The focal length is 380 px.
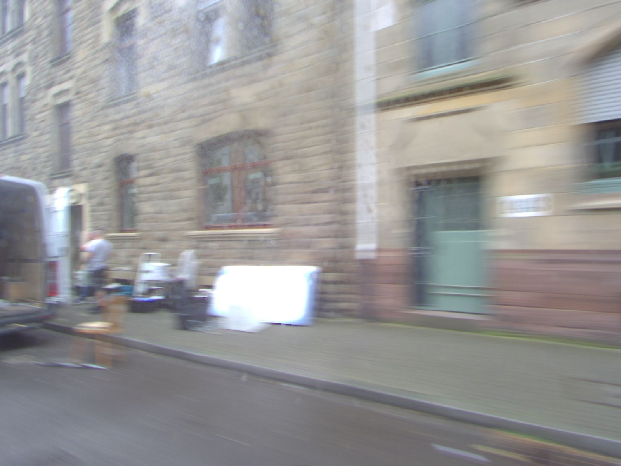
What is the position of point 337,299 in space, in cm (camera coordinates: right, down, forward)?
(47, 112, 663)

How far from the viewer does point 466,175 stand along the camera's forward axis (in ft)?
19.7

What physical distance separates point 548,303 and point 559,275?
384 millimetres

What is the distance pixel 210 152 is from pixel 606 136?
31.1 ft

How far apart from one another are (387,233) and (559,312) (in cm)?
260

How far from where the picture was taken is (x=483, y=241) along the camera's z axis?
6012mm

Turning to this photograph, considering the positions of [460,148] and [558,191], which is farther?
[460,148]

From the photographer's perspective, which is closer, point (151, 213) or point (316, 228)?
point (316, 228)

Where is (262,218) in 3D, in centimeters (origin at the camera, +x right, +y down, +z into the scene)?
(-147, -43, 1171)

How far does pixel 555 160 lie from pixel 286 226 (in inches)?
171

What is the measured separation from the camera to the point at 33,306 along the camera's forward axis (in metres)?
6.03

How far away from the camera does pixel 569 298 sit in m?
5.15

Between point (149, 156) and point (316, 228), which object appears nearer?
point (316, 228)

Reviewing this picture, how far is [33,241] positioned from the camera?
6.45 meters

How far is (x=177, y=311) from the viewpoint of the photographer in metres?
7.65

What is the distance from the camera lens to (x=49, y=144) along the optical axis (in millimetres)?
11804

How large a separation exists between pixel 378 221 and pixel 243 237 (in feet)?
9.13

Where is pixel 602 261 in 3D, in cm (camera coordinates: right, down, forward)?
(374, 35, 498)

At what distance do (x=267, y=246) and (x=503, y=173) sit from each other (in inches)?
166

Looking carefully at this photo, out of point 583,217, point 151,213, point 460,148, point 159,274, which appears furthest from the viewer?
point 151,213

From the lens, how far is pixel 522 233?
5.47m

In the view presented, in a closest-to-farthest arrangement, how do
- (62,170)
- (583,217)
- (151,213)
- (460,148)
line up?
(583,217)
(460,148)
(151,213)
(62,170)

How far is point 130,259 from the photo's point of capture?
9675 millimetres
